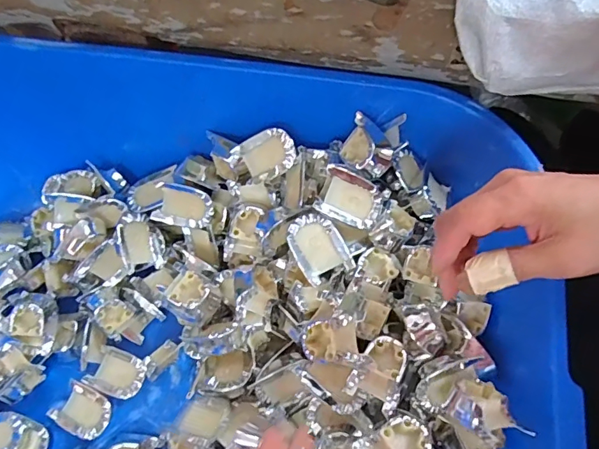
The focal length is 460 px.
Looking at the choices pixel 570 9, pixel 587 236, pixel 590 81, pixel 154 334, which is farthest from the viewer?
pixel 154 334

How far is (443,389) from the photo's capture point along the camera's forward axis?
0.34 m

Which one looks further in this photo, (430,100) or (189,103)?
(189,103)

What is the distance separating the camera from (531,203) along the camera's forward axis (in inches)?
9.51

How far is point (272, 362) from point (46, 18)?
0.35m

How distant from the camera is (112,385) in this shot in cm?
43.9

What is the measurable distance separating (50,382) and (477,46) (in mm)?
480

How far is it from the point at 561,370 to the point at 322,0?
0.31m

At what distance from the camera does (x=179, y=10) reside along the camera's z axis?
35.8 cm

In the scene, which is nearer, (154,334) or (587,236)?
(587,236)

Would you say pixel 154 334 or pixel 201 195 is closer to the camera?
pixel 201 195

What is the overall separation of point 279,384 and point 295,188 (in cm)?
16.3

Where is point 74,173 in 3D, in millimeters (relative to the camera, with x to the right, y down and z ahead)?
(-224, -51, 460)

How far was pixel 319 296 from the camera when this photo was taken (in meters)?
0.35

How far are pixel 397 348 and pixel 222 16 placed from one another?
0.28 metres

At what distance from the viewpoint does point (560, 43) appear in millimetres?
305

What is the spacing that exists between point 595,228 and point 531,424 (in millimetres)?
159

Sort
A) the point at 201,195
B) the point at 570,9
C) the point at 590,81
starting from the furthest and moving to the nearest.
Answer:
the point at 201,195, the point at 590,81, the point at 570,9

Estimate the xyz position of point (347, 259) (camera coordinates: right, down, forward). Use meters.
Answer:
(0.037, 0.027, 0.356)

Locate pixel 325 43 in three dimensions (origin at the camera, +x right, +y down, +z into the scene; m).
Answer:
(0.020, -0.143, 0.364)

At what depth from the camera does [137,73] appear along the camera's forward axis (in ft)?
1.30

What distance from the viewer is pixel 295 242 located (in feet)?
1.16

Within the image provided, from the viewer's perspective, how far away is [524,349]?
1.112 ft
